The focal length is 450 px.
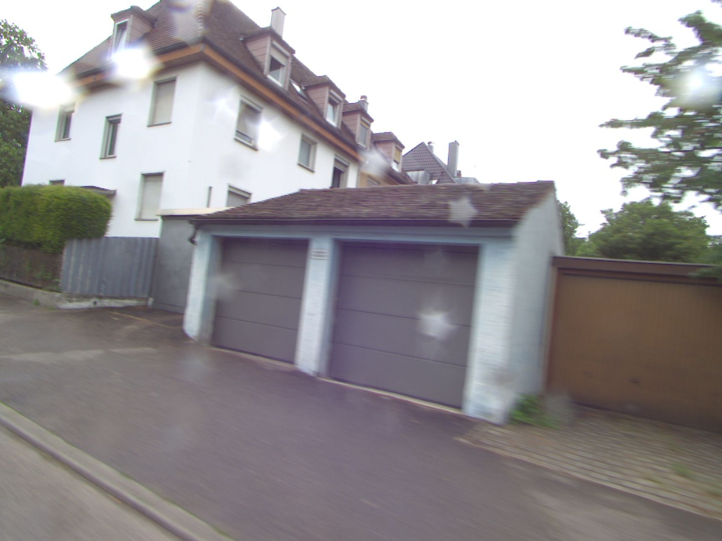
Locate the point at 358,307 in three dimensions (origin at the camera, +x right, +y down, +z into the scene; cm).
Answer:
(-5, 57, 701)

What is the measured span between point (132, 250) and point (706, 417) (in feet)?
38.1

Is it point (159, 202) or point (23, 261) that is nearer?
point (23, 261)

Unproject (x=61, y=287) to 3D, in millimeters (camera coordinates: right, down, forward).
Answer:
(-6239, 336, 9202)

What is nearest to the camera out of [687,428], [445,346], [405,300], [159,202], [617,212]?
[445,346]

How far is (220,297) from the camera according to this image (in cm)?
854

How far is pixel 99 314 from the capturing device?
30.5ft

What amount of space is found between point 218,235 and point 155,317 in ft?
8.68

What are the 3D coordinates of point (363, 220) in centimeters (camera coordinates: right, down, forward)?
(3, -71, 661)

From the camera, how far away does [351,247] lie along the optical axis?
23.7 feet

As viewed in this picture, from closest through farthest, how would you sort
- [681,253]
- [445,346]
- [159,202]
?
1. [445,346]
2. [159,202]
3. [681,253]

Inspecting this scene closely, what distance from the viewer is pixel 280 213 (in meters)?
8.22

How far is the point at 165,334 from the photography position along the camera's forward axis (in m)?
8.19

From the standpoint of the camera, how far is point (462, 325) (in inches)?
242

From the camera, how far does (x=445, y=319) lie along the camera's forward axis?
6262 mm

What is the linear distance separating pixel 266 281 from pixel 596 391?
20.1ft

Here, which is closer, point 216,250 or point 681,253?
point 216,250

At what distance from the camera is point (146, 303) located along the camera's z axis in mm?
10704

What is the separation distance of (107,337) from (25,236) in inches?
165

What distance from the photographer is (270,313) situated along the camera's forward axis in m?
7.89

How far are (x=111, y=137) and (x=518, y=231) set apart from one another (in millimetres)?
14912

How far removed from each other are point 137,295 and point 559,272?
9295 mm

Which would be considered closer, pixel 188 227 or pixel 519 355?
pixel 519 355
